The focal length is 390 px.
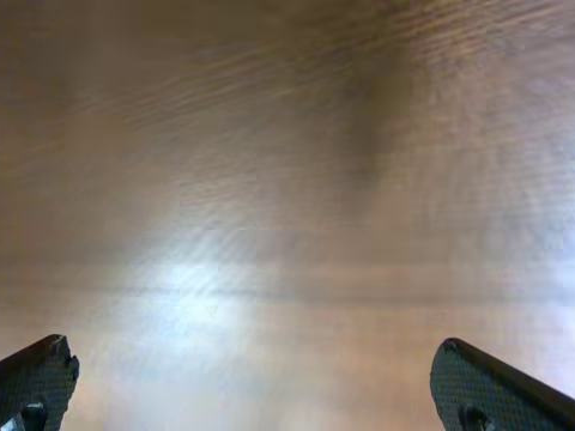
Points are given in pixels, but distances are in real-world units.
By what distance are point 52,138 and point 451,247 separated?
6.51 inches

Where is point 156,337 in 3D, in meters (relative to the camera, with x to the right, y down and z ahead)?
(-0.074, 0.069, 0.214)

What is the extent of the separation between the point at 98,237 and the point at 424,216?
0.150 metres

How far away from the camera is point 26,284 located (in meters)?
0.236

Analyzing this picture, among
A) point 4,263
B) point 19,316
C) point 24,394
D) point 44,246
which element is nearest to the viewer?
point 24,394

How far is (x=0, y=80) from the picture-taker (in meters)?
0.155

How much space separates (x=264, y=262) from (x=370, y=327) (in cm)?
4.9

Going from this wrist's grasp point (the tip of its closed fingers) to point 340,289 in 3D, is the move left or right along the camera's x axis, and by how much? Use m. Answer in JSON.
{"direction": "right", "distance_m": 0.029}

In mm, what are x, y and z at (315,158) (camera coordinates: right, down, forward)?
(9, -18, 127)

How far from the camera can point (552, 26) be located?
9.3cm

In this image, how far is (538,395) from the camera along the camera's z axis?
0.223ft

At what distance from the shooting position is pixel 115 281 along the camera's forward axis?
0.200 m

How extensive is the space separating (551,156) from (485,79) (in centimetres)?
2.7

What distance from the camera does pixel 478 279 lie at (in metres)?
0.131

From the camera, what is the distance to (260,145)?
0.430 ft

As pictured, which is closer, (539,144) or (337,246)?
(539,144)

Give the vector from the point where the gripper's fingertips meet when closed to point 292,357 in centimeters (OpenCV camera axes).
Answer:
(1.1, 3.2, 8.8)

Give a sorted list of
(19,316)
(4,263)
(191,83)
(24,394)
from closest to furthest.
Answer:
(24,394), (191,83), (4,263), (19,316)

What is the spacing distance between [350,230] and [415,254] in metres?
0.022

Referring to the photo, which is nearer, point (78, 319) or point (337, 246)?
point (337, 246)

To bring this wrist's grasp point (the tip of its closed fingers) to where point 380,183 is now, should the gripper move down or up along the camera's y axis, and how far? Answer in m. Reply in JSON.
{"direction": "up", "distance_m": 0.044}

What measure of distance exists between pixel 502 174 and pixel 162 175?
117mm

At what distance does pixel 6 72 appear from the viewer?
15.2 cm

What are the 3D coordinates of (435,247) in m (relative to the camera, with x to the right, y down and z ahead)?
(0.047, 0.010, 0.130)

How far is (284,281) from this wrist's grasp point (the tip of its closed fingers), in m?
0.066

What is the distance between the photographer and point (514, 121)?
0.105m
